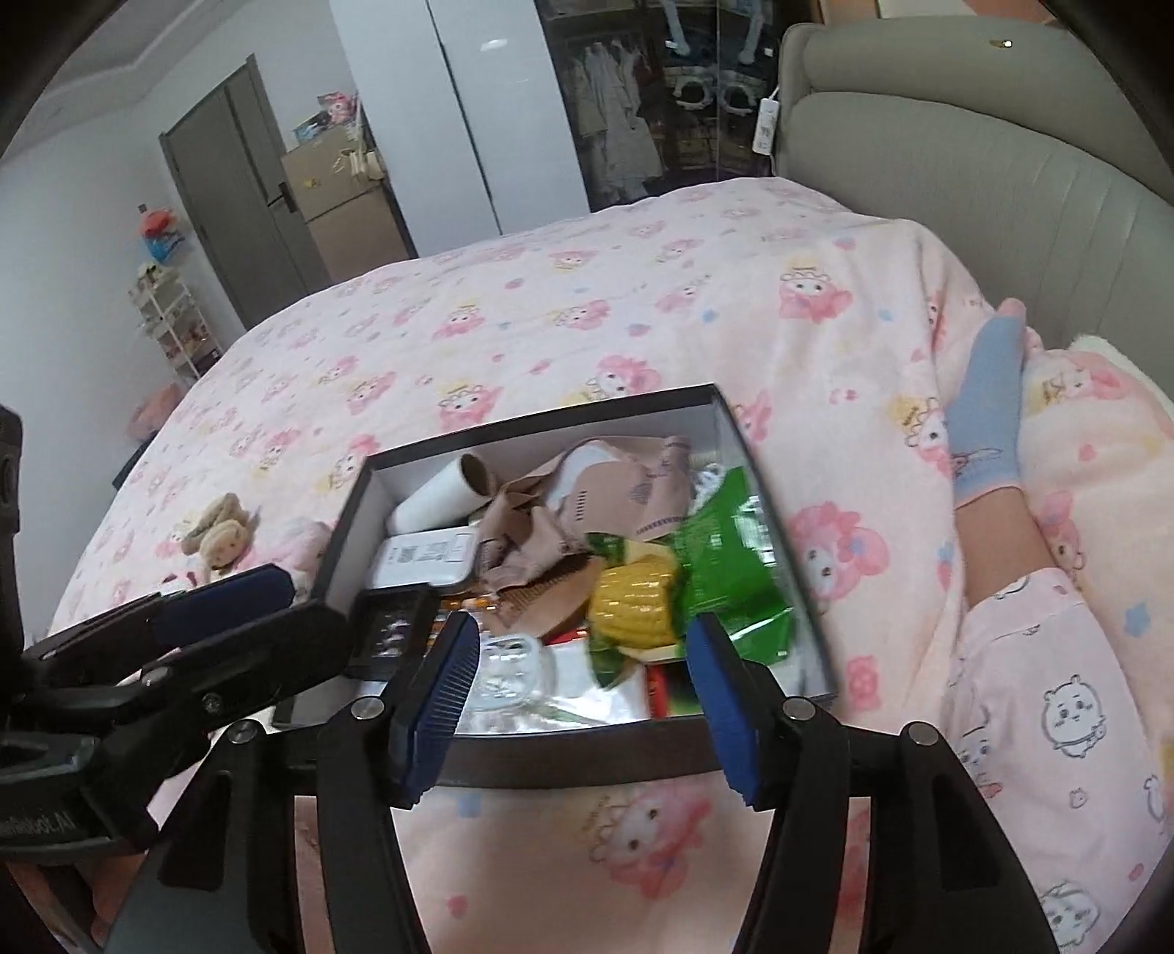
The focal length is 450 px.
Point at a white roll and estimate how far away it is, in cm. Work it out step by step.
Pixel: (441, 500)
Edge pixels: (409, 533), (487, 468)
Size in the image = √((487 − 409)² + (533 − 468)²) = 102 px
Physical size ≈ 8.4 cm
Distance from the camera = focal length × physical size ÷ size in the image = 450 × 8.4 ÷ 102 = 37.1 cm
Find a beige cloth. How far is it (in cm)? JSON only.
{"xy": [588, 500], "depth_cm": 30.8}
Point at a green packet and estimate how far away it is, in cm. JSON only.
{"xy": [727, 558], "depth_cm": 22.0}
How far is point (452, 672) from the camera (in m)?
0.10
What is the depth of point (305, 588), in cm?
35.7
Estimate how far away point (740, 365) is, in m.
0.40
